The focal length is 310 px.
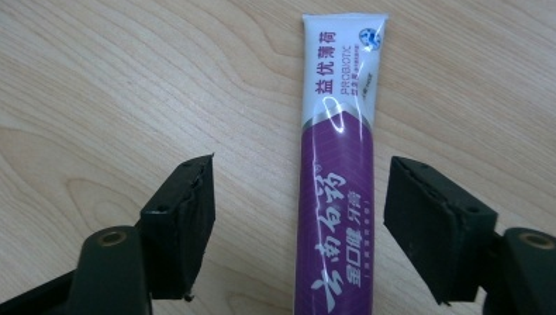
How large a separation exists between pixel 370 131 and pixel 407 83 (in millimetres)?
45

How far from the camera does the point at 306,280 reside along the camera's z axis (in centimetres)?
11.9

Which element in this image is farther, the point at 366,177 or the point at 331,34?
the point at 331,34

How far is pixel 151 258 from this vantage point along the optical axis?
6.9cm

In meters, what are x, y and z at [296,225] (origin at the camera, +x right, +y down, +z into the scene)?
(0.009, 0.033, 0.147)

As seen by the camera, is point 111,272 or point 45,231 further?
point 45,231

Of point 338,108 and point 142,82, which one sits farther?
point 142,82

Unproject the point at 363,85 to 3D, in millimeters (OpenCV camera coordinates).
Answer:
(41, -35, 148)

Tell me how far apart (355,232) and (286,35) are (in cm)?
11.4

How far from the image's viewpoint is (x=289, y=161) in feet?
0.508

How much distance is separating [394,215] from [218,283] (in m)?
0.087

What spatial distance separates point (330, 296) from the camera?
116 mm

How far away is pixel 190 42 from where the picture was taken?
0.172 meters

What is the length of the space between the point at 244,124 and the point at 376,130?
0.226 feet

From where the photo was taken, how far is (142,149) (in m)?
0.156

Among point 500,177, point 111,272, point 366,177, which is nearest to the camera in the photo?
point 111,272

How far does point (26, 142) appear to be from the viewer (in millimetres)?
156

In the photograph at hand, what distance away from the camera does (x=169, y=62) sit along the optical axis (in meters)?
0.169

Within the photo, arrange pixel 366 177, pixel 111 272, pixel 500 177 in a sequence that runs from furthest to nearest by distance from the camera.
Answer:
pixel 500 177
pixel 366 177
pixel 111 272

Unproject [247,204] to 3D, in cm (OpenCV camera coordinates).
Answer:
(-1.5, 2.3, 14.9)

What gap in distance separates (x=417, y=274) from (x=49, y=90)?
0.211 meters

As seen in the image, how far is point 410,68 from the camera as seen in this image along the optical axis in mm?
169

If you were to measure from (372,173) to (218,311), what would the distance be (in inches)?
3.65
